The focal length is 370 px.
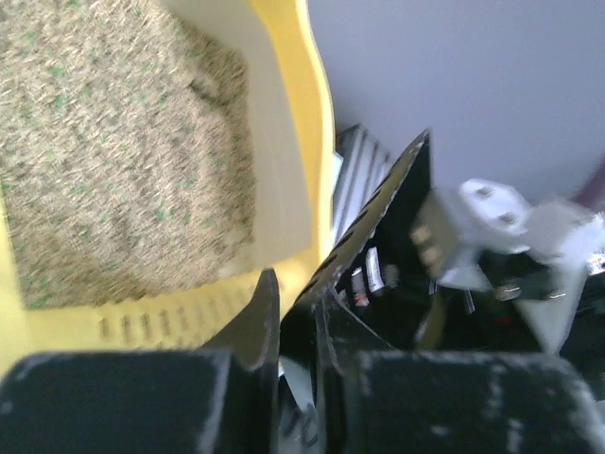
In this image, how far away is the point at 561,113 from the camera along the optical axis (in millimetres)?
457

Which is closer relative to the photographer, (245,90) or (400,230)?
(400,230)

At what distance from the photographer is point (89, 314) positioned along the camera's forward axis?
0.215m

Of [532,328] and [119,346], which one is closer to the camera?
[532,328]

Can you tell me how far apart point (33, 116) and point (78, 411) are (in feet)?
0.986

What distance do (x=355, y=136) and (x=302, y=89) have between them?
0.250 m

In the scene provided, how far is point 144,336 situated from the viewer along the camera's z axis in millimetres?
225

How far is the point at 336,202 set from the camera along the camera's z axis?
505 mm

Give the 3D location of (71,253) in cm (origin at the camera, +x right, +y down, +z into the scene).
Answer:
(-17.1, 1.7, 26.7)

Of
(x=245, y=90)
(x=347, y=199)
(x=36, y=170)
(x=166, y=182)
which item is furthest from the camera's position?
(x=347, y=199)

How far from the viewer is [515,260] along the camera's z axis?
0.449 feet

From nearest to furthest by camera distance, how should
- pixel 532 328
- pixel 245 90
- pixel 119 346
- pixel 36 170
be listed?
pixel 532 328
pixel 119 346
pixel 36 170
pixel 245 90

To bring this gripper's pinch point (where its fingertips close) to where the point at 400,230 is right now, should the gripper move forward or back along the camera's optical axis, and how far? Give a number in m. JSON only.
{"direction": "forward", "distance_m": 0.035}

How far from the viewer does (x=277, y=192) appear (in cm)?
36.9

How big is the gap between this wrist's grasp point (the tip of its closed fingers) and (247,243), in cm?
25.0

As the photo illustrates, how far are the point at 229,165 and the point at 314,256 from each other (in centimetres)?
13.7

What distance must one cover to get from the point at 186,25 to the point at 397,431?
1.329 feet

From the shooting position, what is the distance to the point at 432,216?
0.512 feet

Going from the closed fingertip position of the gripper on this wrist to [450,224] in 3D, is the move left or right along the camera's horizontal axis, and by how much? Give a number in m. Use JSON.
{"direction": "right", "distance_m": 0.057}

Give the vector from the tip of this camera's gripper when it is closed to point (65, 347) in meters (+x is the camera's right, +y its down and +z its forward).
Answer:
(-0.125, 0.044, 0.044)

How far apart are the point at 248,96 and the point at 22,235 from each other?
0.245 metres

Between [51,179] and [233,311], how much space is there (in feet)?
0.529

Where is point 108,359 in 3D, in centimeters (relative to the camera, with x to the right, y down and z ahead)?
(-1.8, 1.2, 3.4)

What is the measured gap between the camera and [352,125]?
575 millimetres

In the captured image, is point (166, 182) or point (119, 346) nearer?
point (119, 346)

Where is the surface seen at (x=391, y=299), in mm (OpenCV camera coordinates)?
(47, 38, 202)

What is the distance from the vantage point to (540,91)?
44.0 centimetres
